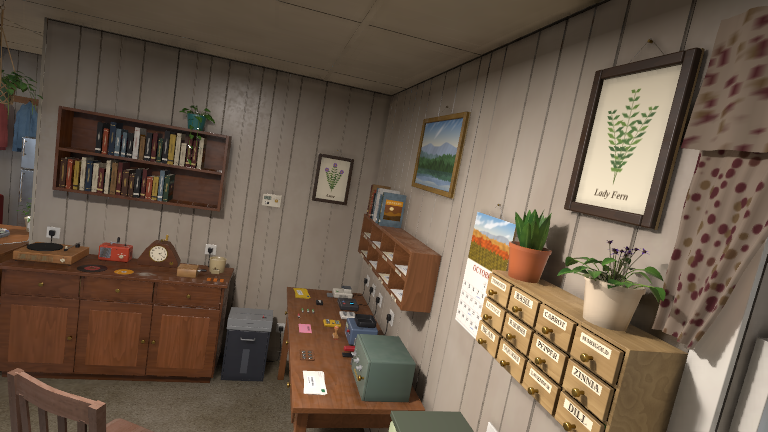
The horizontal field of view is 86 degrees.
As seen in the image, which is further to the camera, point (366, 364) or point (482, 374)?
point (366, 364)

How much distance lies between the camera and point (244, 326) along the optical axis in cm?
318.0

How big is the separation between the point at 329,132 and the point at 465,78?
1.611 meters

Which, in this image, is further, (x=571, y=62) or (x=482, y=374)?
(x=482, y=374)

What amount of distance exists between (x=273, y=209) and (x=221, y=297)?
0.816m

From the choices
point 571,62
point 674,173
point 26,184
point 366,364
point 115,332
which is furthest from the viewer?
point 26,184

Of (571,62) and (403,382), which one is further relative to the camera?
(403,382)

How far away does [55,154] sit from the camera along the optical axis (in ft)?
9.370

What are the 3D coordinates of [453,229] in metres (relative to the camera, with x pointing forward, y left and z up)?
(1.983, -0.332, -0.065)

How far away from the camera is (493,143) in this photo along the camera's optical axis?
1725mm

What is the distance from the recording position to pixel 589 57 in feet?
4.064

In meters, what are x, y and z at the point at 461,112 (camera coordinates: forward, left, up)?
(2.021, -0.378, 0.504)

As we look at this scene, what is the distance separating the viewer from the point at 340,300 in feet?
10.150

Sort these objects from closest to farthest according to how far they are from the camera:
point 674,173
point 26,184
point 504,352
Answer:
point 674,173
point 504,352
point 26,184

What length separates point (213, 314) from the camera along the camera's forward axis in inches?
119.05

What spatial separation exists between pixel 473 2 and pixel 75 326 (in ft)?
10.333

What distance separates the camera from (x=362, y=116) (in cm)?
349.5

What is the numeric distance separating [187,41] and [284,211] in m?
1.413

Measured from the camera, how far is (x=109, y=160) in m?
2.989

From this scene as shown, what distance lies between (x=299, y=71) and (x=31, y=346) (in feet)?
8.697

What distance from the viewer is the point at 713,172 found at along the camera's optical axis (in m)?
0.799

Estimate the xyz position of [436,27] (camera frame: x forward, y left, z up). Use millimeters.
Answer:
(1695, -215, 770)

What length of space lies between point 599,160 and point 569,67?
0.377m
